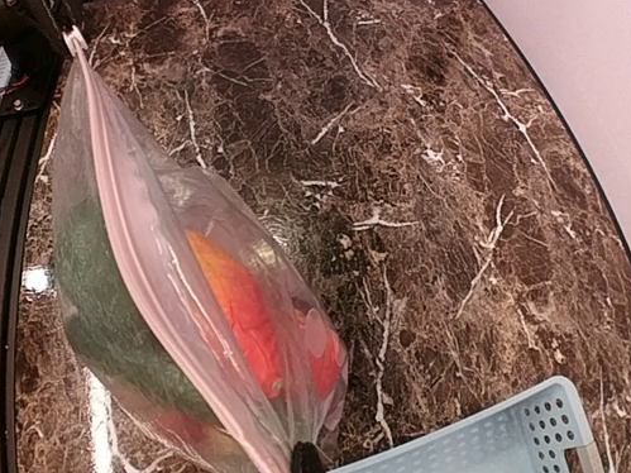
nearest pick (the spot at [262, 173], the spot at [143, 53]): The spot at [262, 173]
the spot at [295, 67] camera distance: 53.4 centimeters
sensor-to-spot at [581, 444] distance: 27.4 centimeters
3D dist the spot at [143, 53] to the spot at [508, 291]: 54.2 centimeters
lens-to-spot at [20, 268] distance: 36.6 centimeters
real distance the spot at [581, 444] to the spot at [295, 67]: 52.0 centimeters
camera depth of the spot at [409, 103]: 52.6 centimeters
